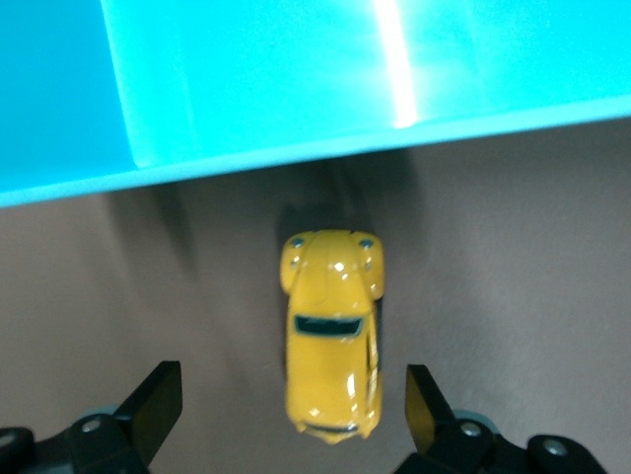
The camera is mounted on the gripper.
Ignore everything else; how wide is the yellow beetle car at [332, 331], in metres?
Approximately 0.041 metres.
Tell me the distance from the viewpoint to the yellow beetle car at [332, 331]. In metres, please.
About 0.166 metres from the camera.
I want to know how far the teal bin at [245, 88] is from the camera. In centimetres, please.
Its depth is about 18.5 centimetres.
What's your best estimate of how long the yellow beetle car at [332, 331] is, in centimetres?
Looks like 10.0 centimetres.
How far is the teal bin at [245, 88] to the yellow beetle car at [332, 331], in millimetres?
Roughly 122 millimetres.
